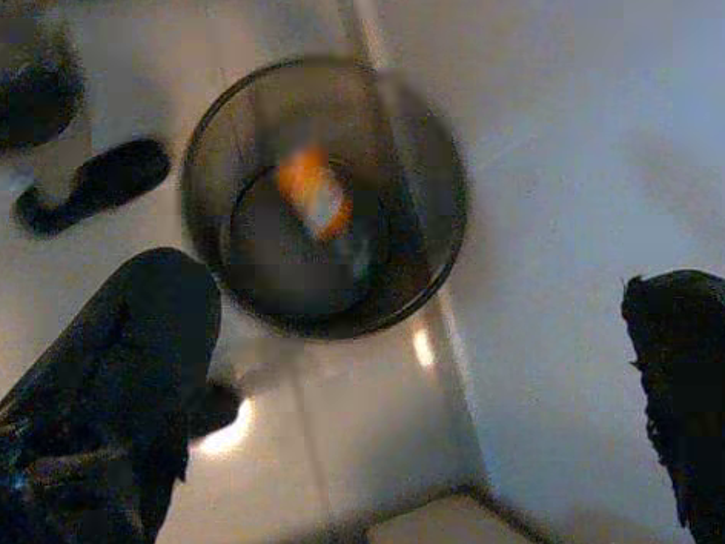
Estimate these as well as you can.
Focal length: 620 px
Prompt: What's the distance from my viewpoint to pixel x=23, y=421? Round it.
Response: roughly 6 cm

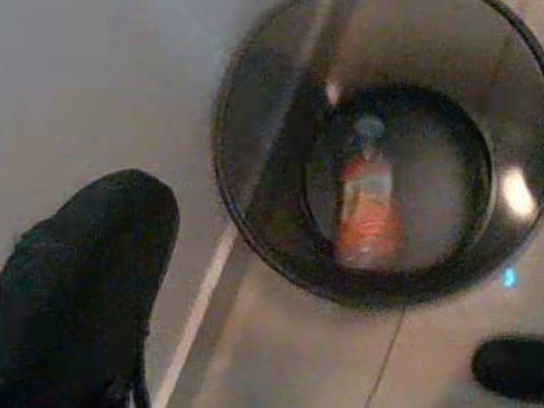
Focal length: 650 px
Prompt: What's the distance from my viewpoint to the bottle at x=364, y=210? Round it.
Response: roughly 64 cm

